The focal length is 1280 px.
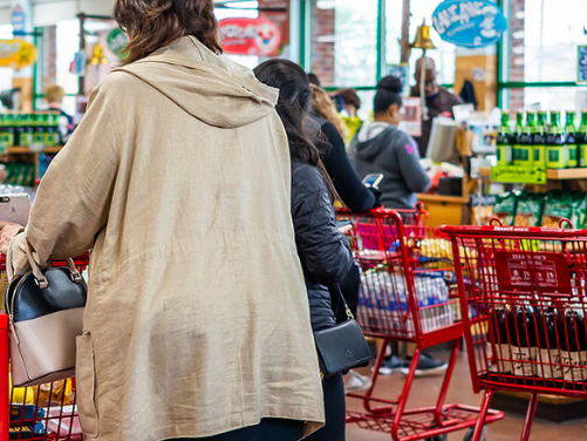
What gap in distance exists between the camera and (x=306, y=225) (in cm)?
322

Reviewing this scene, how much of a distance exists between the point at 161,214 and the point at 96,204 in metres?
0.14

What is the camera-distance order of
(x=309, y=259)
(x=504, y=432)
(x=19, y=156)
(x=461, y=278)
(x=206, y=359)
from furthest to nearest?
(x=19, y=156), (x=504, y=432), (x=461, y=278), (x=309, y=259), (x=206, y=359)

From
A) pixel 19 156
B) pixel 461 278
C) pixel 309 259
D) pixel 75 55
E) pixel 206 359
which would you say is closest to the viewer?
pixel 206 359

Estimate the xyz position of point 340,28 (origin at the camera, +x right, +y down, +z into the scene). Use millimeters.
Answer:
(523, -2151, 14438)

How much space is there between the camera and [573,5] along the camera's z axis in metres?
12.4

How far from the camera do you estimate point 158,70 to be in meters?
2.54

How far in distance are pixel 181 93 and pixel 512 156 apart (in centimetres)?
433

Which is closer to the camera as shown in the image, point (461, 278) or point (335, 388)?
point (335, 388)

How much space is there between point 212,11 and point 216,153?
0.37 metres

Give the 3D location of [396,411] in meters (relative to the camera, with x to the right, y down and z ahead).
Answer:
(0.40, 0.75, 5.06)

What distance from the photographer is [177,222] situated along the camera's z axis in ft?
8.21

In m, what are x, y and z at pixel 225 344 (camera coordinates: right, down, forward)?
(-0.13, 0.24, 2.53)

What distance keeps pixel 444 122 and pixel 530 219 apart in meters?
2.47

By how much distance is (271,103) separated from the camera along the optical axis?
8.71 feet

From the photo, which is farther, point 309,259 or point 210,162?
point 309,259

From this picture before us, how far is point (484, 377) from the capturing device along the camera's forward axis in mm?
4320

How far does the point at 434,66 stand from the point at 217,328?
721 centimetres

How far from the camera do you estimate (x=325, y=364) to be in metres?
3.13

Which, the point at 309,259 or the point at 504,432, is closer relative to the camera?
the point at 309,259

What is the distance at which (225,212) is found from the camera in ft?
8.36

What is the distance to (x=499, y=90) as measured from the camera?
12718mm

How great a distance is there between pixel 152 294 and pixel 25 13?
16.4m
